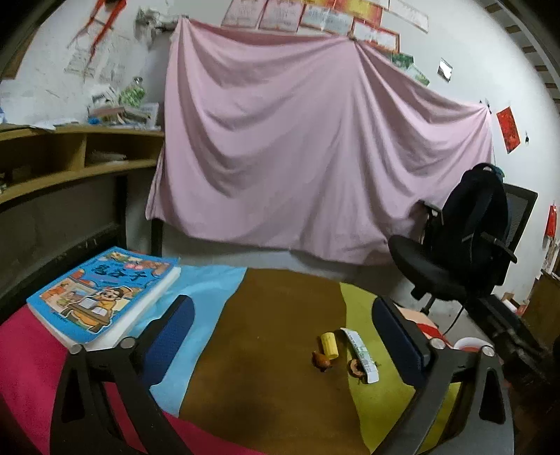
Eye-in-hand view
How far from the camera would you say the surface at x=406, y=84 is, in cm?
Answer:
73.4 cm
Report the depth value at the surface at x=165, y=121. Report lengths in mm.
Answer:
738 mm
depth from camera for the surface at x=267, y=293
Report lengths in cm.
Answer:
27.8 cm
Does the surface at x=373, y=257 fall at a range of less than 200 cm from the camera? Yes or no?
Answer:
yes
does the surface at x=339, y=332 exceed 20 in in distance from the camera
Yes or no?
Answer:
no
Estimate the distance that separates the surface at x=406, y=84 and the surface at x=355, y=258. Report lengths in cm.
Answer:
95.8 cm
